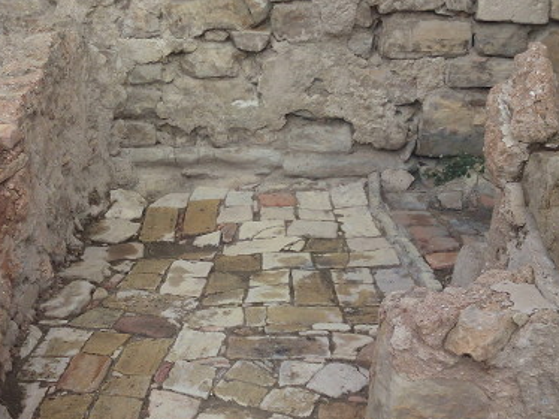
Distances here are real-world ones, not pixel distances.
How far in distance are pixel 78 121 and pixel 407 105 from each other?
1.93 meters

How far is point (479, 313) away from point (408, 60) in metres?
3.16

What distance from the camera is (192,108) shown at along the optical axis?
5550mm

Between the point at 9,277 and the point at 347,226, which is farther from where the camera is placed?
the point at 347,226

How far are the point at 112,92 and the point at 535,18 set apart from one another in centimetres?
247

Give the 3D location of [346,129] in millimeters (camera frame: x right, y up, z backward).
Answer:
(395, 480, -5597)

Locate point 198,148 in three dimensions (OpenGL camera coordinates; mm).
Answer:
(-499, 370, -5635)

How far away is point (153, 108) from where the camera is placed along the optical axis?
5.55m

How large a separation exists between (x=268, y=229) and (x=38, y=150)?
54.0 inches

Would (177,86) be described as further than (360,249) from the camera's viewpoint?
Yes

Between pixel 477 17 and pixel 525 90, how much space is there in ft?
7.95

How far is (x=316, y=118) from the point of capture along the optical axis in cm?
557

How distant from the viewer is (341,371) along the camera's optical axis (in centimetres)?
357

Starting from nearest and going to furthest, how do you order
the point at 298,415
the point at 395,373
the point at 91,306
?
the point at 395,373
the point at 298,415
the point at 91,306

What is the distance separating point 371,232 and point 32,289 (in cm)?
178

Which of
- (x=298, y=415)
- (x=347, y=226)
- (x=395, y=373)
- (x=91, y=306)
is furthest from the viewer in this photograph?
(x=347, y=226)

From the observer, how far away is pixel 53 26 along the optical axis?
539 centimetres

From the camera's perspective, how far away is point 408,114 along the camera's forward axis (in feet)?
18.2

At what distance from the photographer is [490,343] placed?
2.44 metres

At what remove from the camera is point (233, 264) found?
454 cm

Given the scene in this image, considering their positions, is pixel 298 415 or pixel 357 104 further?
pixel 357 104

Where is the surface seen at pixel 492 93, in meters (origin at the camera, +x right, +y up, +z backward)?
(0.74, 0.40, -3.28)

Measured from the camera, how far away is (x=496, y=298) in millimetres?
2563
